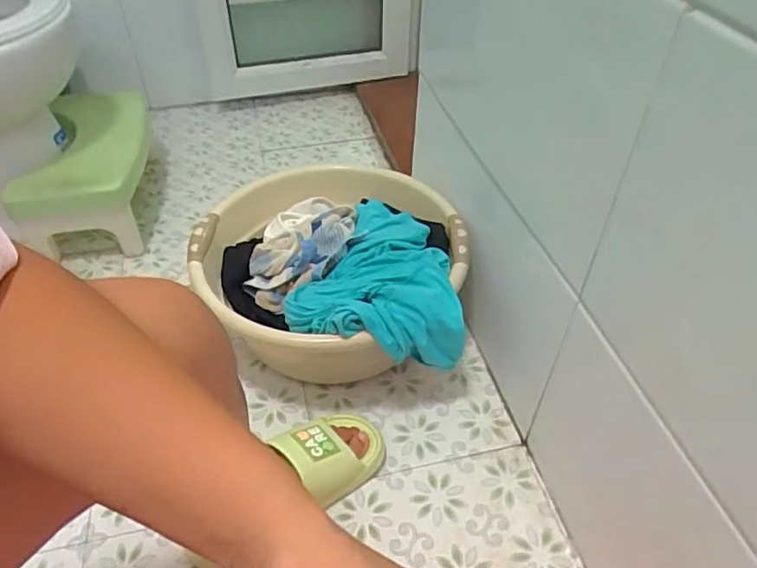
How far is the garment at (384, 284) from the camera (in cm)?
82.5
